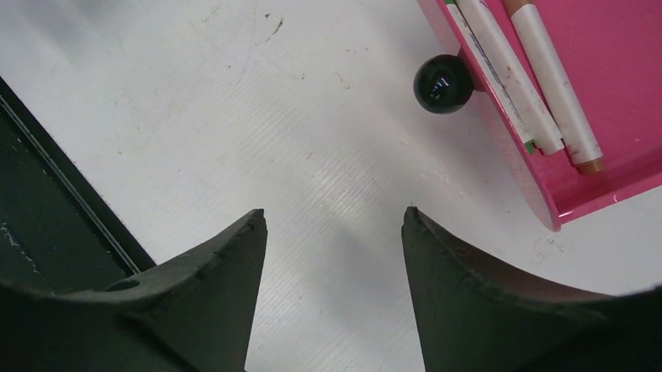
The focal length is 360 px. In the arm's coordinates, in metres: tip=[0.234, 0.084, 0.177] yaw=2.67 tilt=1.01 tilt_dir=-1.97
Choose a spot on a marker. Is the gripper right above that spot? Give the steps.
Marker: at (580, 140)
Going straight down, the gripper lands at: (357, 219)
Error right in the image ≈ 0.120 m
Error up in the image ≈ 0.038 m
Image right, in the arm's axes = (cos(yaw), sin(yaw)) = (cos(2.67), sin(2.67)) = (-0.891, 0.454)
Image up, in the arm's axes = (-sin(yaw), cos(yaw)) = (-0.454, -0.891)
Move = error right × image right + error up × image up = 0.120 × (-0.891, 0.454) + 0.038 × (-0.454, -0.891) = (-0.124, 0.021) m
Goal = tip + move = (0.234, 0.084) + (-0.124, 0.021) = (0.110, 0.105) m
Distance to move = √((-0.124)² + 0.021²) = 0.126 m
Lined up (within 0.02 m)? 0.126 ≥ 0.02, so no
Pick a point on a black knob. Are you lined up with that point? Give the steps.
Black knob: at (444, 86)
Going straight down, the gripper lands at: (357, 219)
Error right in the image ≈ 0.052 m
Error up in the image ≈ 0.065 m
Image right, in the arm's axes = (cos(yaw), sin(yaw)) = (cos(2.67), sin(2.67)) = (-0.891, 0.454)
Image up, in the arm's axes = (-sin(yaw), cos(yaw)) = (-0.454, -0.891)
Move = error right × image right + error up × image up = 0.052 × (-0.891, 0.454) + 0.065 × (-0.454, -0.891) = (-0.076, -0.034) m
Goal = tip + move = (0.234, 0.084) + (-0.076, -0.034) = (0.158, 0.050) m
Distance to move = √((-0.076)² + (-0.034)²) = 0.083 m
Lined up (within 0.02 m)? 0.083 ≥ 0.02, so no
